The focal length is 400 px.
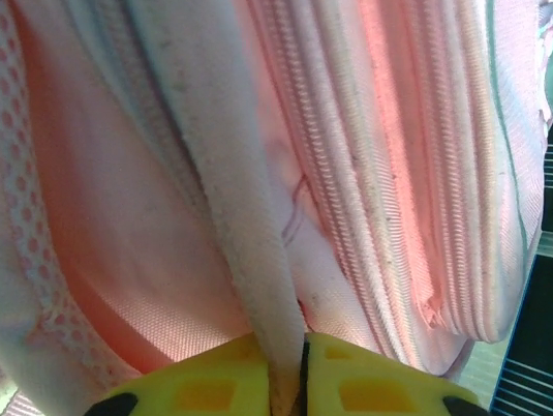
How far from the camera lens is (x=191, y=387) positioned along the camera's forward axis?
69 millimetres

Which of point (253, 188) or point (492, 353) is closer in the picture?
point (253, 188)

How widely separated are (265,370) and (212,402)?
0.011 m

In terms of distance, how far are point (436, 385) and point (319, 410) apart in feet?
0.068

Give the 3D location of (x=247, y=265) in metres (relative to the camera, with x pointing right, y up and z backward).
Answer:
(-0.005, -0.010, -0.072)

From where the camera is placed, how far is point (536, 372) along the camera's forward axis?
0.714 meters

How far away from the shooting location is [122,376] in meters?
0.095

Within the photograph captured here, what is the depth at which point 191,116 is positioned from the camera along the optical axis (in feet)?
0.220

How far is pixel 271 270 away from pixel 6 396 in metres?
0.116

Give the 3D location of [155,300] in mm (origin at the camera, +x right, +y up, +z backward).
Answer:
(-28, -22, -95)

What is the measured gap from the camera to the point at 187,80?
0.215 feet

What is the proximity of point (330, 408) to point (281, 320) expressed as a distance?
1.9 cm

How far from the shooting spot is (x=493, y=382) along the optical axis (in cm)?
66.6

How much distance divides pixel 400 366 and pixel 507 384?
823mm

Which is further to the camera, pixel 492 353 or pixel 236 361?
pixel 492 353

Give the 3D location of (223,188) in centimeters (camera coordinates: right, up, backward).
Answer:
(-0.9, 0.3, -6.9)

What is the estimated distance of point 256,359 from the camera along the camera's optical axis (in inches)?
2.95

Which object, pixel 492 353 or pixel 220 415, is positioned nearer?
pixel 220 415

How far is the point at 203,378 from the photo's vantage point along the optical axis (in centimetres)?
7.1

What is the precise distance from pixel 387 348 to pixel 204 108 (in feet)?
0.343

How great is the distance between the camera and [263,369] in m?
0.071
